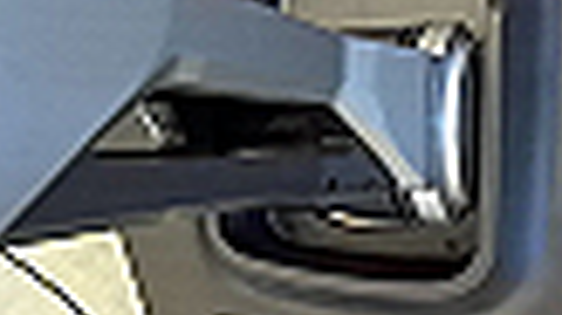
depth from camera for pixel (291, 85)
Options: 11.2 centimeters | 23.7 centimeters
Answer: 23.7 centimeters
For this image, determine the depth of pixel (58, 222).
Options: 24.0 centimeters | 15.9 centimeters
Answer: 15.9 centimeters
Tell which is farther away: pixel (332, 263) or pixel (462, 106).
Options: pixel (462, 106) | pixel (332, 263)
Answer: pixel (332, 263)
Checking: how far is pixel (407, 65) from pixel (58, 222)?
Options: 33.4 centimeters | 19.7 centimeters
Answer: 19.7 centimeters
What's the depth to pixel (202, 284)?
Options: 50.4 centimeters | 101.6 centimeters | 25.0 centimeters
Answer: 50.4 centimeters
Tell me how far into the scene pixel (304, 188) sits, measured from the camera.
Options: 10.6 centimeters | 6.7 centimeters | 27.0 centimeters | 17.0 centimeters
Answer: 27.0 centimeters
